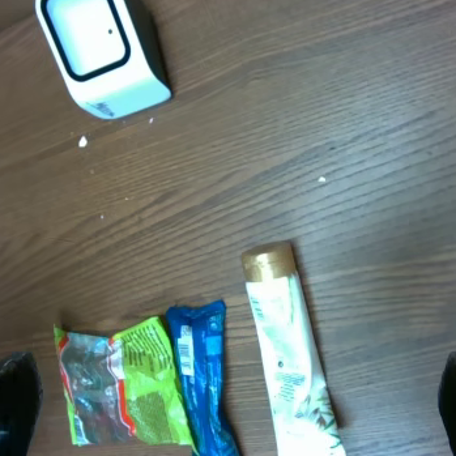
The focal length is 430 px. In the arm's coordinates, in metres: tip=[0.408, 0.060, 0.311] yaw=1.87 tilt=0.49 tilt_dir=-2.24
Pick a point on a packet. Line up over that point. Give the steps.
Packet: pixel (124, 399)
Spot straight below the gripper: (335, 246)
Error right in the image: about -0.222 m
Error up in the image: about -0.175 m
Image right, in the arm's axes = (cos(yaw), sin(yaw)) = (cos(1.87), sin(1.87)) = (-0.295, 0.956)
Image up, in the arm's axes = (-sin(yaw), cos(yaw)) = (-0.956, -0.295)
Move = error right * image right + error up * image up = -0.222 * (-0.295, 0.956) + (-0.175) * (-0.956, -0.295) = (0.233, -0.161) m
Goal = tip + move = (0.408, 0.060) + (0.233, -0.161) = (0.641, -0.101) m
Distance to move = sqrt(0.233^2 + (-0.161)^2) = 0.283 m
Lined up to begin with (within 0.02 m)? 0.283 >= 0.02, so no
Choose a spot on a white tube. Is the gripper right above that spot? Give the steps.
White tube: pixel (298, 392)
Spot straight below the gripper: (335, 246)
Error right in the image: about -0.027 m
Error up in the image: about -0.129 m
Image right, in the arm's axes = (cos(yaw), sin(yaw)) = (cos(1.87), sin(1.87)) = (-0.295, 0.956)
Image up, in the arm's axes = (-sin(yaw), cos(yaw)) = (-0.956, -0.295)
Move = error right * image right + error up * image up = -0.027 * (-0.295, 0.956) + (-0.129) * (-0.956, -0.295) = (0.131, 0.012) m
Goal = tip + move = (0.408, 0.060) + (0.131, 0.012) = (0.539, 0.072) m
Distance to move = sqrt(0.131^2 + 0.012^2) = 0.132 m
Lined up (within 0.02 m)? 0.132 >= 0.02, so no
